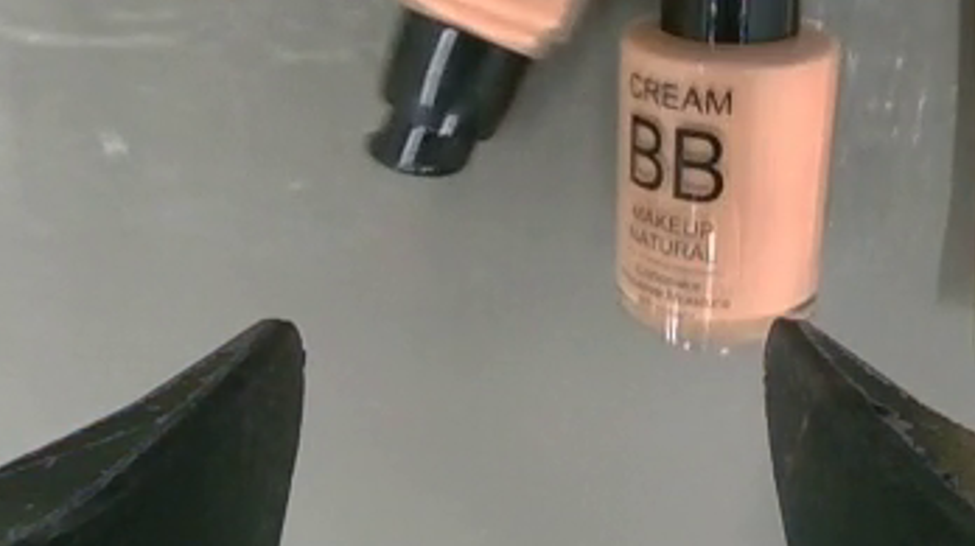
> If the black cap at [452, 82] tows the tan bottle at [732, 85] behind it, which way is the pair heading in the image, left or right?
left
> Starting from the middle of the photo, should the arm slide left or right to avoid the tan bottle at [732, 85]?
left
